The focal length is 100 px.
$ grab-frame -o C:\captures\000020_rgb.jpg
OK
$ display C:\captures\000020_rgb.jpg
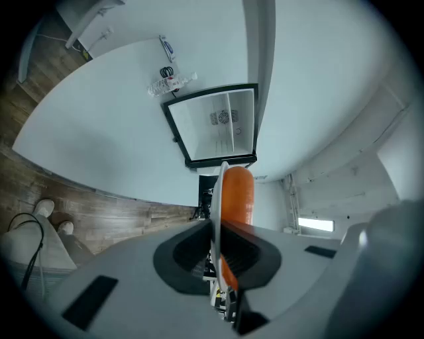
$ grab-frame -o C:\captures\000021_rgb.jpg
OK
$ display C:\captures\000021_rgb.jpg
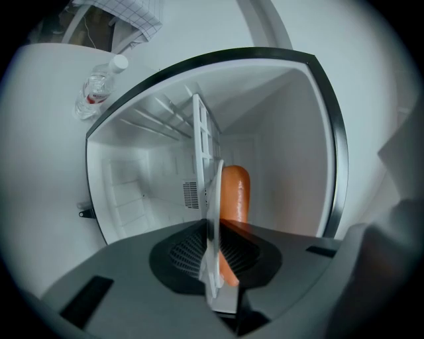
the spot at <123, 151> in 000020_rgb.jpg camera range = 10.0 inches
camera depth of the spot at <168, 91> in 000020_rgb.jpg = 14.1 inches
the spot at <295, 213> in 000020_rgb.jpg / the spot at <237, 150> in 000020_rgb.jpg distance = 150.5 inches
